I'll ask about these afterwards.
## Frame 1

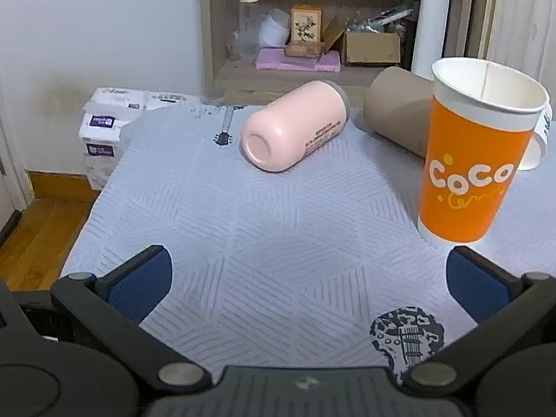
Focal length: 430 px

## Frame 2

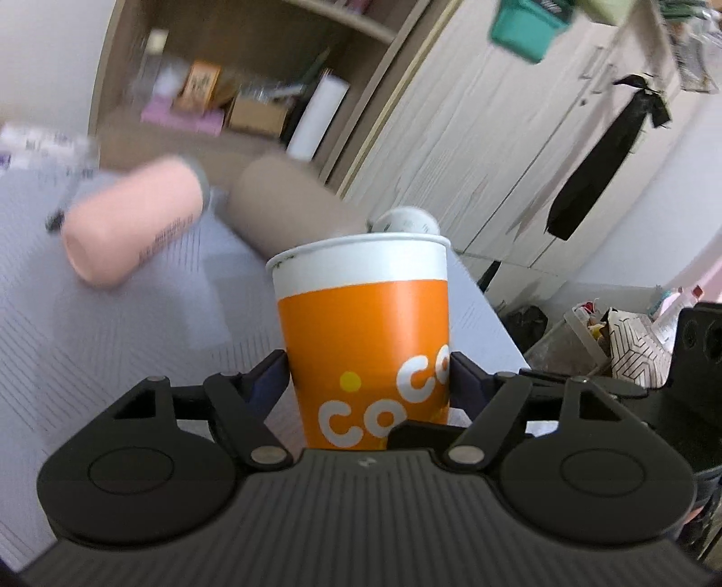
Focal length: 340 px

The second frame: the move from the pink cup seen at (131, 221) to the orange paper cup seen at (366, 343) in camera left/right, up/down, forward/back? right: 143 mm, down: 56 mm, back: 54 mm
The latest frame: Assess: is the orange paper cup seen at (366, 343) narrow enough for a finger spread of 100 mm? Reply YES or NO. YES
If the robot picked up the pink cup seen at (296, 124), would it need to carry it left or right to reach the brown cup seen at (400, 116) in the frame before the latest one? right
